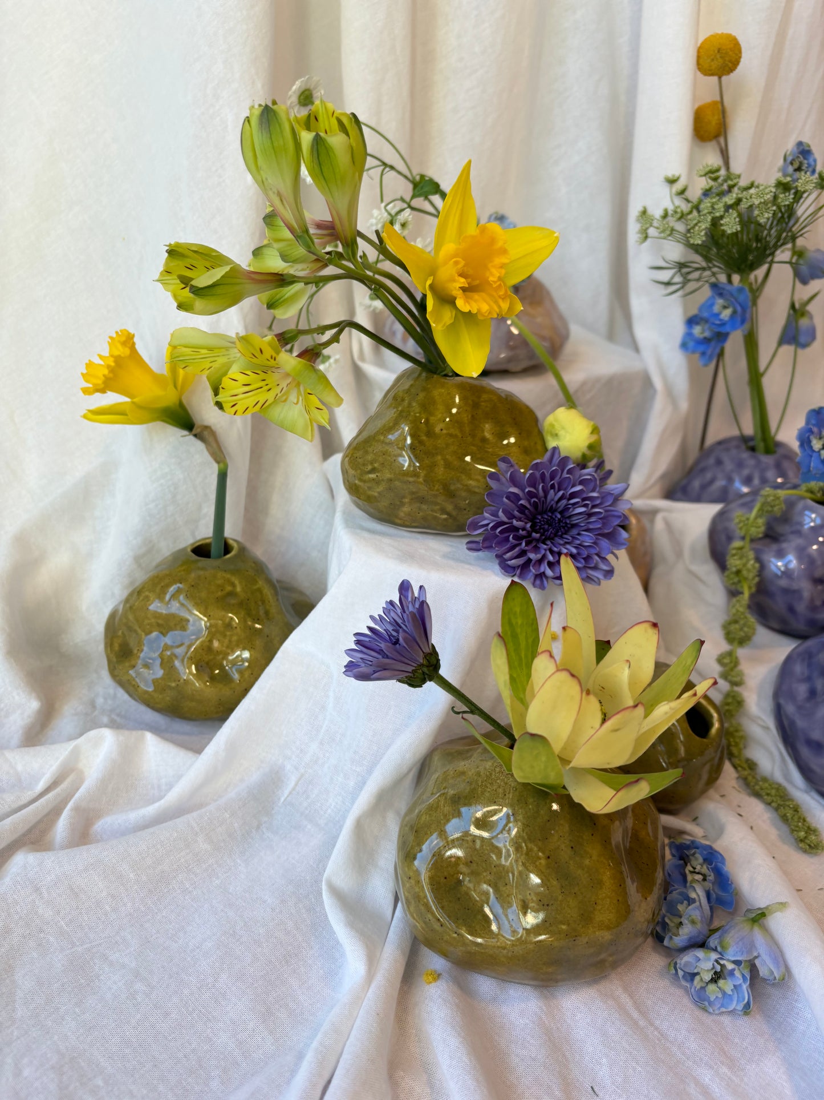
How far is the purple ceramic pot at <734, 471> from me, looking through this camera?
1. 137.6 centimetres 2. 40.2 centimetres 3. 21.7 centimetres 4. 74.3 centimetres

4

between the rounded green ceramic vessel at <523, 874> and the point at <261, 854> which is further from camera
1. the point at <261, 854> 2. the rounded green ceramic vessel at <523, 874>

1

What is the true 3D distance from the purple ceramic pot at <734, 471> to the rounded green ceramic vessel at <523, 874>?
1. 16.4 centimetres 2. 34.5 centimetres 3. 72.2 centimetres

2

Depth of the blue flower cluster at <706, 943> from the viewer?
1. 24.4 centimetres 2. 222.0 centimetres 3. 106.3 centimetres 4. 50.9 centimetres

4

I'd like the distance from the camera to the point at <569, 426>.
1. 53.0 centimetres 2. 83.3 centimetres

1

